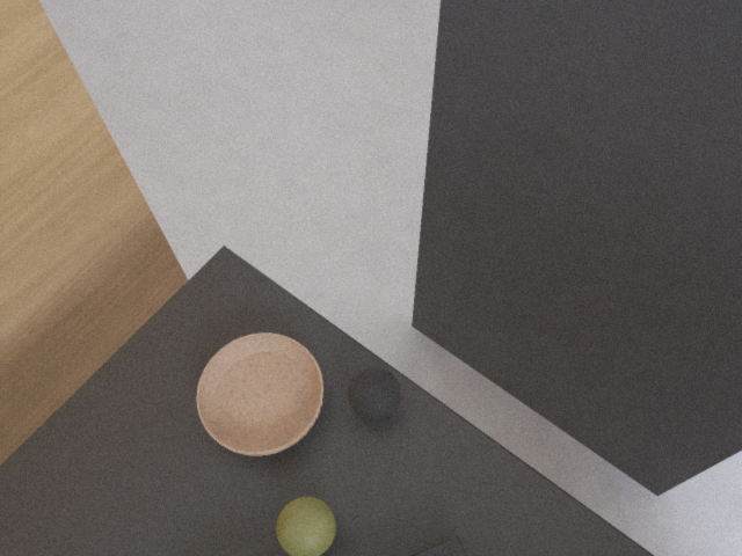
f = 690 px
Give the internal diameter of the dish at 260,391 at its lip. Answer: ~9 cm
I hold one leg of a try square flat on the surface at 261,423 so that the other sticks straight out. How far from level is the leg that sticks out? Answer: ~90°
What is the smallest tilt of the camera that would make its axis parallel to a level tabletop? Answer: ~62°
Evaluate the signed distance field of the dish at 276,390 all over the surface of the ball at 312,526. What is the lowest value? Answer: ~4 cm
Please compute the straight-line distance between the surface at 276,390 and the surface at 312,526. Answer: ~11 cm
